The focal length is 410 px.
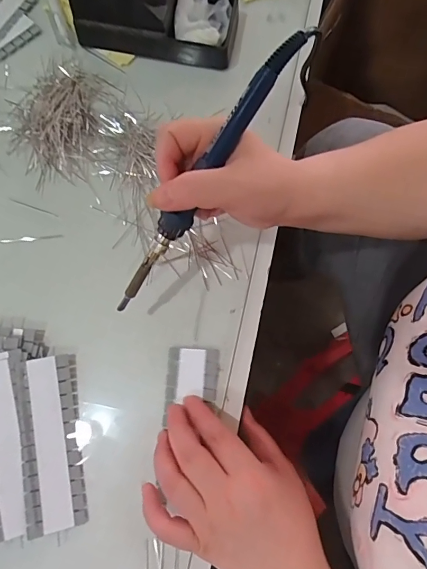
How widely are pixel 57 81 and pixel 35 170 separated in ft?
0.322

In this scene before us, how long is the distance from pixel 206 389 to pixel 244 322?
65 millimetres

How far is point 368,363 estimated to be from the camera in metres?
0.471

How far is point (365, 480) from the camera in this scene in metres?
0.276

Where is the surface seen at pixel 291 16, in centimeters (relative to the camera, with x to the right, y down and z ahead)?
(8.5, -28.8, 43.7)

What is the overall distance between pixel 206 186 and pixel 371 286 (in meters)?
0.264

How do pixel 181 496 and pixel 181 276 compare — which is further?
pixel 181 276

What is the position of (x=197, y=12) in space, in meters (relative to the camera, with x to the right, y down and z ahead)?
(-0.015, -0.274, 0.414)

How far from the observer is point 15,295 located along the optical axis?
359 mm

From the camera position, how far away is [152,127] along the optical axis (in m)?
0.393

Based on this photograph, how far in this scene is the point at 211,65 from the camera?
1.347 ft

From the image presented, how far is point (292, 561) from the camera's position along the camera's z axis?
267 millimetres

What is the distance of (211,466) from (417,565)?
0.432 feet

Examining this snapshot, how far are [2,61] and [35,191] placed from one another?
0.510 feet

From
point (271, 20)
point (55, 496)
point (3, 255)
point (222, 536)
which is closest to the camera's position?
point (222, 536)

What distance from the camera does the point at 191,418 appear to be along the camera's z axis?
0.310 metres

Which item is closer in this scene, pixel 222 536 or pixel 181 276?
pixel 222 536

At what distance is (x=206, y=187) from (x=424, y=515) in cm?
22.9

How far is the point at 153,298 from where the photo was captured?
1.164 feet

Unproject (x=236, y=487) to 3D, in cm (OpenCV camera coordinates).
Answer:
(1.6, 13.7, 27.2)

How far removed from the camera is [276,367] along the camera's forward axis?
1.129 meters

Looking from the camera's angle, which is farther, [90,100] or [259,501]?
[90,100]

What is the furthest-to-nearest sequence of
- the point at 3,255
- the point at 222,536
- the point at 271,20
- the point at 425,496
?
the point at 271,20 > the point at 3,255 > the point at 222,536 > the point at 425,496
